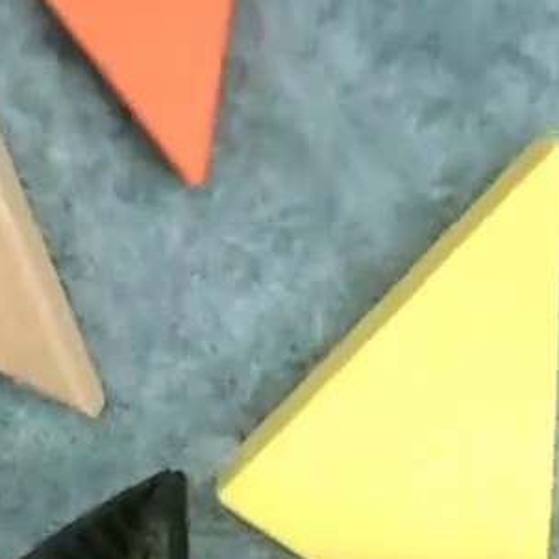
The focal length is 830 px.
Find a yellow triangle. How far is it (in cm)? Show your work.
Position in the image: (398, 471)
Edges: (279, 409), (554, 423)
Span in pixels = √((554 - 279)² + (423 - 409)²) = 275 px
Actual span ≈ 3.9 cm
Depth = focal length · actual span / span in pixels = 830 · 3.9 / 275 = 11.8 cm
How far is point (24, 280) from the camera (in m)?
0.111
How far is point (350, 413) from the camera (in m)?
0.116
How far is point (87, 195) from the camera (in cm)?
11.3
